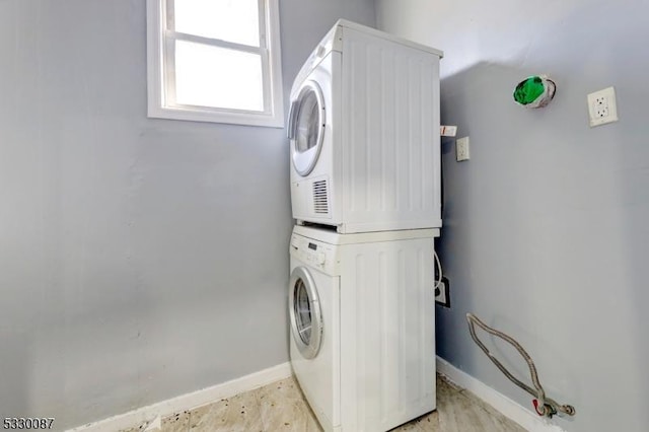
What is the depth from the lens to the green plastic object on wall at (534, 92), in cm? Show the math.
Edges: (513, 91), (555, 91)
Real size across the view ≈ 16.8 cm
Apparent size = 555 − 513 = 42 px
Focal length ≈ 270 px
Distance from the camera = focal length × real size ÷ apparent size = 270 × 16.8 ÷ 42 = 108.0 cm
